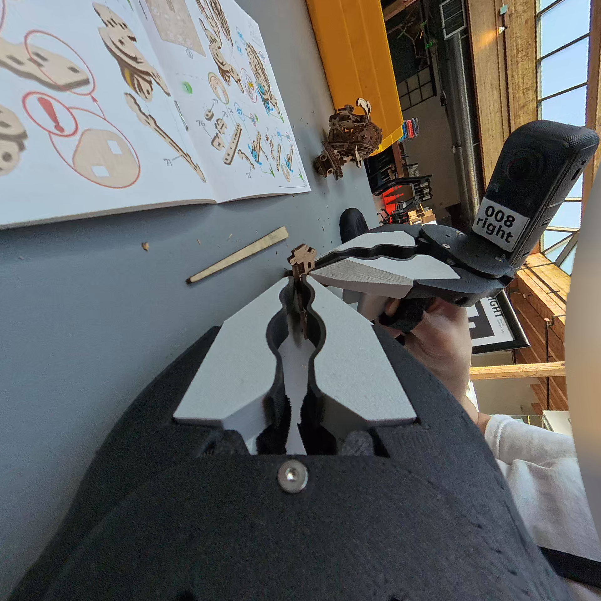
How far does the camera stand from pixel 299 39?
1.079 ft

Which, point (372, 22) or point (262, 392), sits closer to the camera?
point (262, 392)

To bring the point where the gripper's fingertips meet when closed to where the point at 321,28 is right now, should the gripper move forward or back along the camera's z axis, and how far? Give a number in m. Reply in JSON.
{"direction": "forward", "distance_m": 0.257}

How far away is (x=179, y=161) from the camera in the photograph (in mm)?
101

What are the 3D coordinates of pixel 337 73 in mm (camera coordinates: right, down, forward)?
(62, -385, 428)

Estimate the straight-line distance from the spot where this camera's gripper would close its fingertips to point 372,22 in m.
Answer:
0.481

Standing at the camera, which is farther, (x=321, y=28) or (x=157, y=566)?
(x=321, y=28)

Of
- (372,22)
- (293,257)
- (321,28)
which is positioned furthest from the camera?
(321,28)

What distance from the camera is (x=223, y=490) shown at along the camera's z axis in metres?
0.048

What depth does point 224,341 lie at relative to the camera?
88mm

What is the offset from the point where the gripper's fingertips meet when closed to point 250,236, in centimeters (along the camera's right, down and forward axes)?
(-3.0, -2.5, 0.3)

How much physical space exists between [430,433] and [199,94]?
6.87 inches

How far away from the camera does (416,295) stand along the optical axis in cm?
16.2

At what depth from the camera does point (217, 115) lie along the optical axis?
0.448ft

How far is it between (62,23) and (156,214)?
2.16 inches

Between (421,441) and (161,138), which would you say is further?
(161,138)

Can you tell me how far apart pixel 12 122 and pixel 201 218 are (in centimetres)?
6.5

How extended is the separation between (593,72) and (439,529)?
16.165ft

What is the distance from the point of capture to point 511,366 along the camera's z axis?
4.302 meters

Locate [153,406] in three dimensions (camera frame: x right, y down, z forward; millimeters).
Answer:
(-39, 28, 67)

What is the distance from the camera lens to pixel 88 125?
74 mm

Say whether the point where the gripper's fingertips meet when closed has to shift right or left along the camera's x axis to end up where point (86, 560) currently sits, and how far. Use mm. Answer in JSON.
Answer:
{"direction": "left", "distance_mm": 34}

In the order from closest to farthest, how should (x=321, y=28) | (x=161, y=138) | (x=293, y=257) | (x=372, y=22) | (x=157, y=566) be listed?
(x=157, y=566) → (x=161, y=138) → (x=293, y=257) → (x=372, y=22) → (x=321, y=28)

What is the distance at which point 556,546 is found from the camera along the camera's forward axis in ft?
0.702

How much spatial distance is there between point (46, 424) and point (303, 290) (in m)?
0.096

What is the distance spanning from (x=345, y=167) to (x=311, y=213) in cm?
24.3

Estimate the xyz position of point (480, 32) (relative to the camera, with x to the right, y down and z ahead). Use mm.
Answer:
(3507, -5205, 4901)
